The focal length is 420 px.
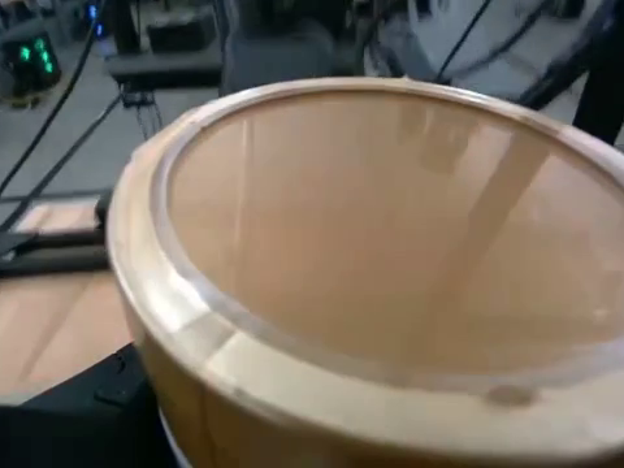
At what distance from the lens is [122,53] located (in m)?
0.81

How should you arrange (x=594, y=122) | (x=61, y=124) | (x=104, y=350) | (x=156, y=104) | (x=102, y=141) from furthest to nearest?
(x=61, y=124) > (x=102, y=141) > (x=156, y=104) > (x=594, y=122) > (x=104, y=350)

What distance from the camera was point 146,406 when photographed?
0.06 meters

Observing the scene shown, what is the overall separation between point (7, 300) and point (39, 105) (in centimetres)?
412.4

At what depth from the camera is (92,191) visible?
2.43 meters

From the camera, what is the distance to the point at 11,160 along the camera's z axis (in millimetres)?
2846

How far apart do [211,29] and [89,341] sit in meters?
0.66

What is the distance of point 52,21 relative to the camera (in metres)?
4.58

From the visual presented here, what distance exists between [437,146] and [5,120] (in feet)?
14.63

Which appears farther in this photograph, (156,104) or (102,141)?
(102,141)

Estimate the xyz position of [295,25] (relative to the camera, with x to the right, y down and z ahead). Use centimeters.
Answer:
(-0.9, -11.0, 22.3)

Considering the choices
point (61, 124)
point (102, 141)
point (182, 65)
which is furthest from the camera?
point (61, 124)

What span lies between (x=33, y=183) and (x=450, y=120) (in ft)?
10.07

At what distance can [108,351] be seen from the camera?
408 millimetres

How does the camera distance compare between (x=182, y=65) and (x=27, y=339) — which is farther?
(x=182, y=65)

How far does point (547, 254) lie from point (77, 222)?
61.9cm

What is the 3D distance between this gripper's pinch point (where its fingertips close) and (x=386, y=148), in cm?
4.6

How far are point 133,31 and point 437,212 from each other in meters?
0.89

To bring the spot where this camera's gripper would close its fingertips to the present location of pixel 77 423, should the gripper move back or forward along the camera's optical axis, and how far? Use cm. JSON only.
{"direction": "back", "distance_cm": 6.5}

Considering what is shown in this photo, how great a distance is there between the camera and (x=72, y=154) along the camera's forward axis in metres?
2.87

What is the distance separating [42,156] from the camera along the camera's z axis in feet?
9.39

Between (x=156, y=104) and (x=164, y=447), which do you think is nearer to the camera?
(x=164, y=447)

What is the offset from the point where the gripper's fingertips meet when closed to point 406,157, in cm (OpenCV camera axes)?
(2.1, -4.0, 0.1)

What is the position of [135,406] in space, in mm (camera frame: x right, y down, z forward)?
(-26, 25, 59)

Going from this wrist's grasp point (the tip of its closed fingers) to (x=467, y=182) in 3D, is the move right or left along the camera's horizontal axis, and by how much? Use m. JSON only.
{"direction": "right", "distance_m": 0.036}

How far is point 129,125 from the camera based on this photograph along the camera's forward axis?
3.24 meters

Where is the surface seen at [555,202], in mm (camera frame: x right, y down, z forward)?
(54, -7, 97)
